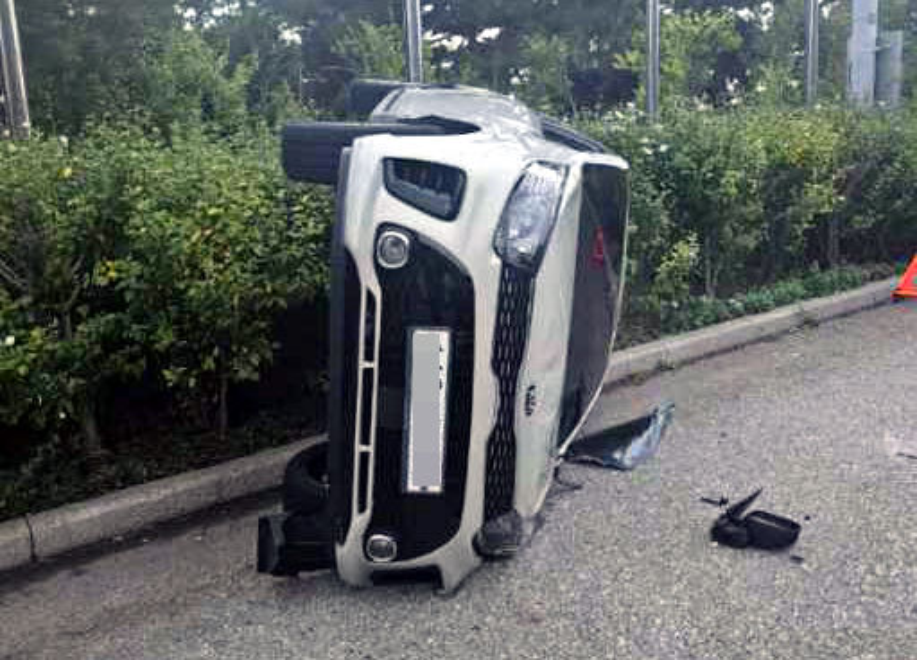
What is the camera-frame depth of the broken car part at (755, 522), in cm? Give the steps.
Edges: (710, 529), (801, 529)
Real size across the view ≈ 32.1 cm
Size in the image = 801 − 710 = 91 px
Focal length ≈ 990 px
Distance = focal length × real size ÷ size in the image = 990 × 32.1 ÷ 91 = 349.2 cm
